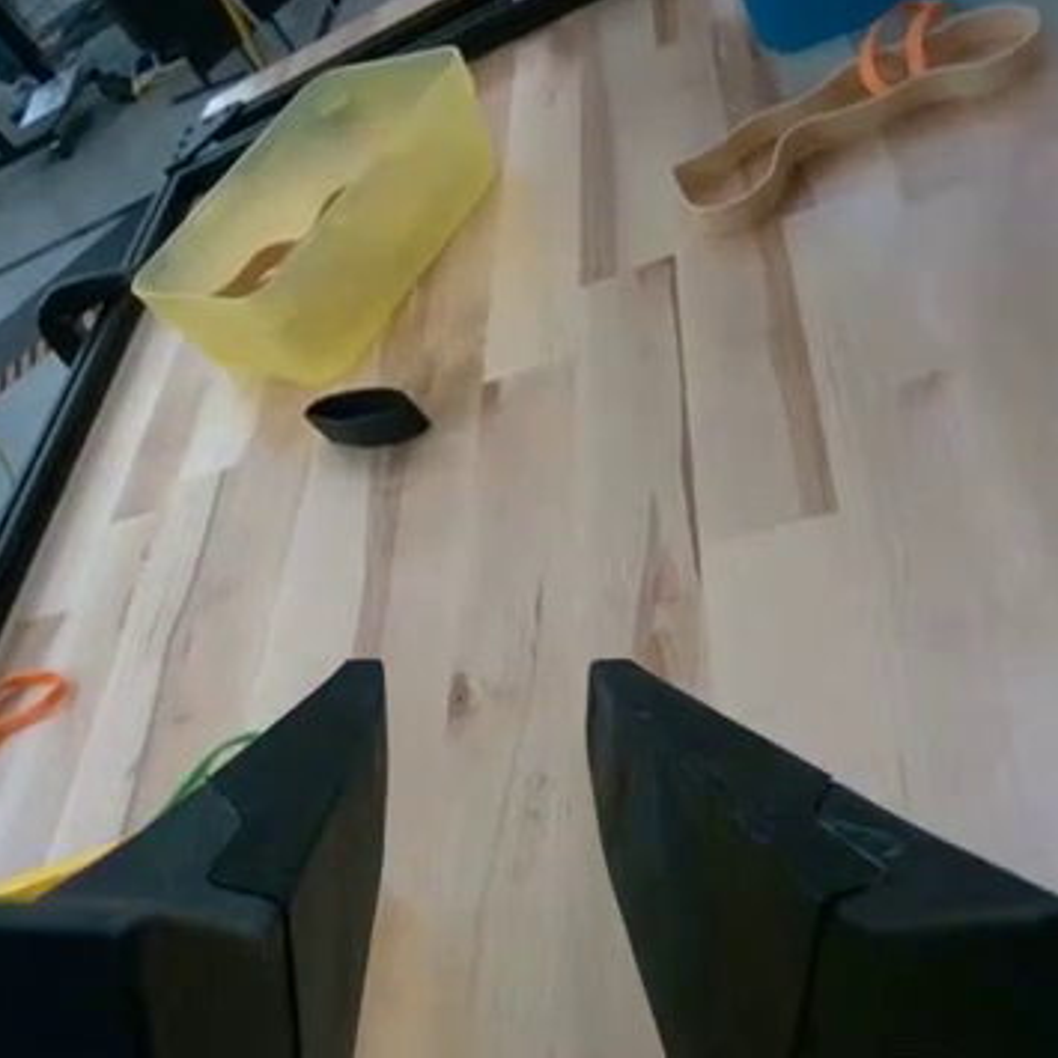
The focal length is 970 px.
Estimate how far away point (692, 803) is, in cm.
7.6
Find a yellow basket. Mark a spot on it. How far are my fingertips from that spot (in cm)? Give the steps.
Where the fingertips would meet: pixel (491, 699), depth ≈ 11.0 cm
Yellow basket: pixel (290, 263), depth ≈ 45.1 cm
Forward = object depth − fingertip depth = 45.1 − 11.0 = 34.1 cm
Right of the fingertips ≈ -6.2 cm
Down from the fingertips ≈ -14.4 cm
Distance = √(forward² + right² + down²) = √(34.1² + (-6.2)² + (-14.4)²) = 37.5 cm
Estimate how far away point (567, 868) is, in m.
0.272
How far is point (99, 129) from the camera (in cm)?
426.5
